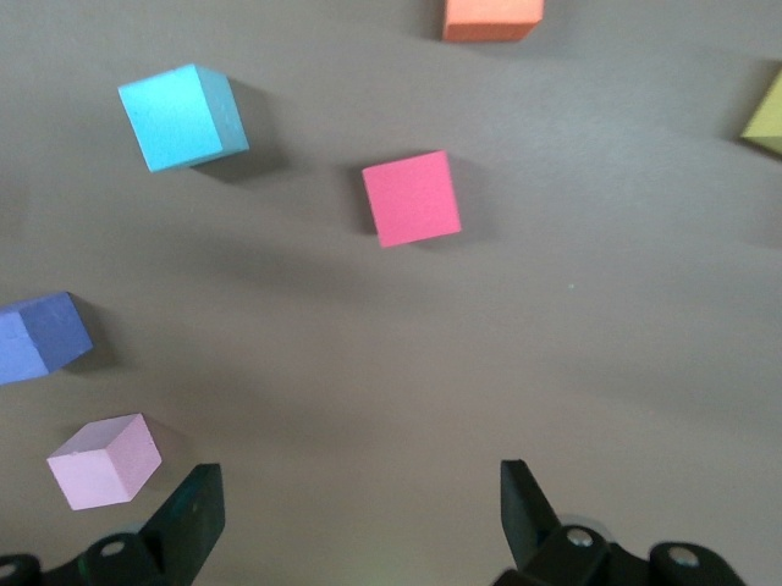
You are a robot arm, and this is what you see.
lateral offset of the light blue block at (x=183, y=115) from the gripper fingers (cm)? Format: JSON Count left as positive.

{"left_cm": 13.5}

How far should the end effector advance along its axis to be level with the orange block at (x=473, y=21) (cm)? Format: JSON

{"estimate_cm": 16.8}

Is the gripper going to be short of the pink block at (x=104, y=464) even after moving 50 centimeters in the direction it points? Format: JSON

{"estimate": false}

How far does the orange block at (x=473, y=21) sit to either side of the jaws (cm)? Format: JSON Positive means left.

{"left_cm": -6.4}

